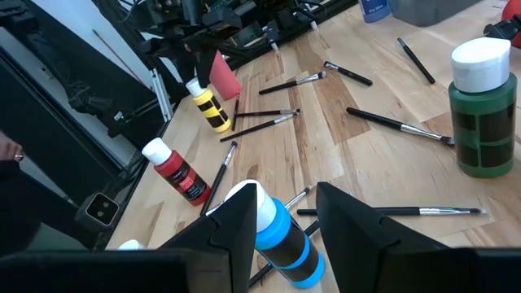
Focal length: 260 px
Question: What's the planar correction from the current tool axis to the blue paint bottle at pixel x=280, y=236?
Answer: left 0.001 metres; down 0.058 metres

Question: Fingertips to the green paint bottle at pixel x=482, y=110: how far?
Answer: approximately 0.140 metres

Question: If the gripper moves 0.06 metres in the direction it points, is it still short of the blue paint bottle at pixel x=280, y=236, or not? True or false?
Answer: false

